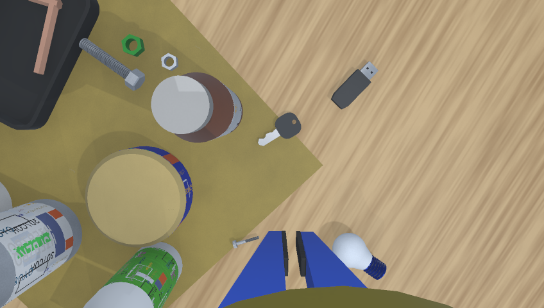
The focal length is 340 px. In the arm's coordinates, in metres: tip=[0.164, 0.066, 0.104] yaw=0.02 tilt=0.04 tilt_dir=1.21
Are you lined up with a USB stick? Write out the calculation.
USB stick: at (353, 86)
Going straight down, the gripper lands at: (280, 183)
Error right in the image ≈ 0.064 m
Error up in the image ≈ 0.090 m
Image right, in the arm's axes = (cos(yaw), sin(yaw)) = (cos(0.02), sin(0.02)) = (1.000, 0.020)
Image up, in the arm's axes = (-sin(yaw), cos(yaw)) = (-0.020, 1.000)
Move = error right * image right + error up * image up = 0.064 * (1.000, 0.020) + 0.090 * (-0.020, 1.000) = (0.062, 0.091) m
Goal = tip + move = (0.164, 0.066) + (0.062, 0.091) = (0.226, 0.157) m
Length of the move = sqrt(0.062^2 + 0.091^2) = 0.110 m
Lined up (within 0.02 m)? 0.110 >= 0.02, so no
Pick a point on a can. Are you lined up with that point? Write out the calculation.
Can: at (138, 196)
Going straight down, the gripper lands at: (280, 183)
Error right in the image ≈ -0.119 m
Error up in the image ≈ -0.006 m
Image right, in the arm's axes = (cos(yaw), sin(yaw)) = (cos(0.02), sin(0.02)) = (1.000, 0.020)
Image up, in the arm's axes = (-sin(yaw), cos(yaw)) = (-0.020, 1.000)
Move = error right * image right + error up * image up = -0.119 * (1.000, 0.020) + (-0.006) * (-0.020, 1.000) = (-0.119, -0.008) m
Goal = tip + move = (0.164, 0.066) + (-0.119, -0.008) = (0.045, 0.058) m
Length of the move = sqrt((-0.119)^2 + (-0.008)^2) = 0.119 m
Lined up (within 0.02 m)? 0.119 >= 0.02, so no
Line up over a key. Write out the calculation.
Key: at (283, 128)
Going straight down, the gripper lands at: (280, 183)
Error right in the image ≈ 0.001 m
Error up in the image ≈ 0.051 m
Image right, in the arm's axes = (cos(yaw), sin(yaw)) = (cos(0.02), sin(0.02)) = (1.000, 0.020)
Image up, in the arm's axes = (-sin(yaw), cos(yaw)) = (-0.020, 1.000)
Move = error right * image right + error up * image up = 0.001 * (1.000, 0.020) + 0.051 * (-0.020, 1.000) = (0.000, 0.051) m
Goal = tip + move = (0.164, 0.066) + (0.000, 0.051) = (0.164, 0.117) m
Length of the move = sqrt(0.000^2 + 0.051^2) = 0.051 m
Lined up to begin with (within 0.02 m)? 0.051 >= 0.02, so no
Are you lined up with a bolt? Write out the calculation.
Bolt: at (244, 241)
Going straight down, the gripper lands at: (280, 183)
Error right in the image ≈ -0.033 m
Error up in the image ≈ -0.054 m
Image right, in the arm's axes = (cos(yaw), sin(yaw)) = (cos(0.02), sin(0.02)) = (1.000, 0.020)
Image up, in the arm's axes = (-sin(yaw), cos(yaw)) = (-0.020, 1.000)
Move = error right * image right + error up * image up = -0.033 * (1.000, 0.020) + (-0.054) * (-0.020, 1.000) = (-0.032, -0.055) m
Goal = tip + move = (0.164, 0.066) + (-0.032, -0.055) = (0.132, 0.011) m
Length of the move = sqrt((-0.032)^2 + (-0.055)^2) = 0.064 m
Lined up (within 0.02 m)? 0.064 >= 0.02, so no
